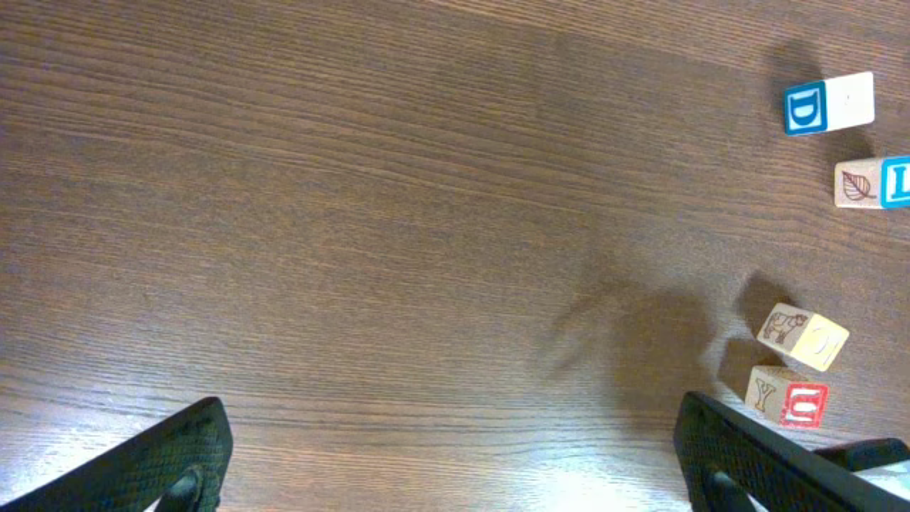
Q: How far forward, along the gripper's axis, is the butterfly block at [785, 396] from the tips of the jaws (centimeters)? Tell me briefly.
A: 15.6 cm or so.
Q: How far away from the viewer does the pale beige block at [858, 175] sit (centimeters)? Tell me briefly.
A: About 29.3 cm.
Q: Side offset from my fingertips to the butterfly block at [785, 396] (centimeters)? Tell me briefly.
A: 21.3 cm right to line up with the butterfly block at [785, 396].
Q: Is the pale beige block at [858, 175] located at the right of the gripper, in this picture?
A: yes
